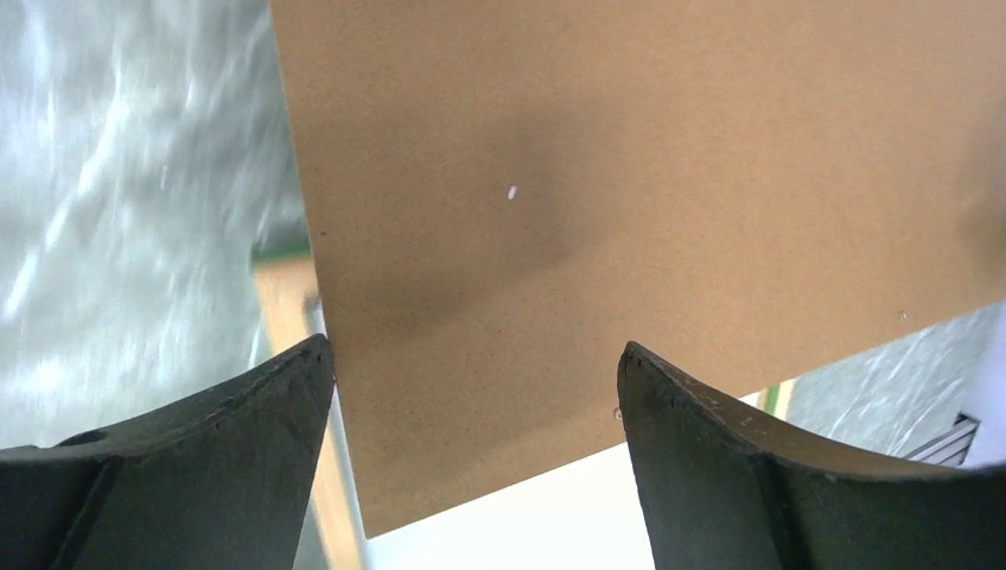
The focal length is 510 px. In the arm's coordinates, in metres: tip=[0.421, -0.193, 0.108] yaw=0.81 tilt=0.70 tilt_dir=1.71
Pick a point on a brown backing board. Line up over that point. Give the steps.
Brown backing board: pixel (745, 149)
Where the gripper would land: (459, 327)
Offset right in the picture ≈ 0.126 m
Offset up in the picture ≈ 0.051 m
Picture right, in the arm's axes = (cos(yaw), sin(yaw)) = (cos(0.81), sin(0.81)) = (0.689, 0.724)
Picture up, in the arm's axes = (-sin(yaw), cos(yaw)) = (-0.724, 0.689)
Move = offset right × picture right + offset up × picture up = 0.126 × (0.689, 0.724) + 0.051 × (-0.724, 0.689) = (0.050, 0.126) m
Target = tip + move = (0.421, -0.193) + (0.050, 0.126) = (0.471, -0.067) m
Length of the move = √(0.050² + 0.126²) = 0.136 m
Already lined up (within 0.02 m)? 0.136 ≥ 0.02, so no
